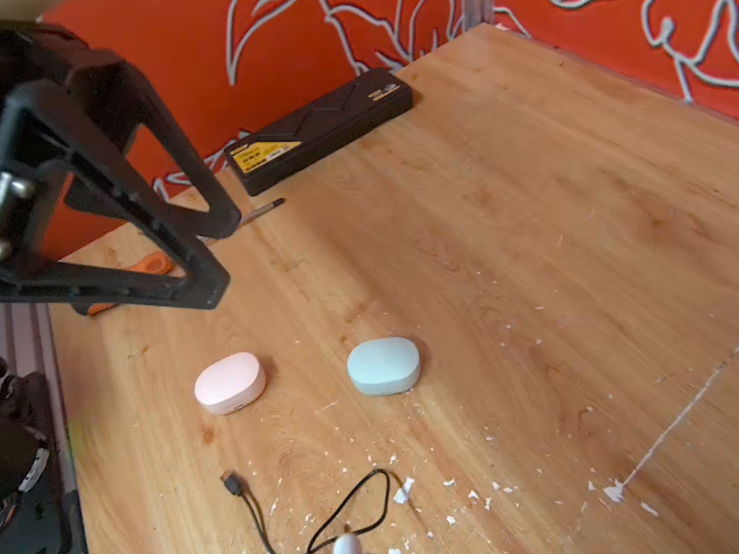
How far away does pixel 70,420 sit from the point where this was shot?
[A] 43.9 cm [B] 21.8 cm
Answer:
[A]
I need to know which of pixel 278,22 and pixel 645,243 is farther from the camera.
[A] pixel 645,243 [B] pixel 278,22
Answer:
[B]
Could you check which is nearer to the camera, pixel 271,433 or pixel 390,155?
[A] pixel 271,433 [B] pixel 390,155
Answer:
[A]
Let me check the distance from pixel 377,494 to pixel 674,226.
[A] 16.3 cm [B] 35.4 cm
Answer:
[B]
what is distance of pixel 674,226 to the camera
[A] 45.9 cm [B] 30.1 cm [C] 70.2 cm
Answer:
[A]
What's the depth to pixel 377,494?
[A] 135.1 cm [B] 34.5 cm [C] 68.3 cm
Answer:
[B]
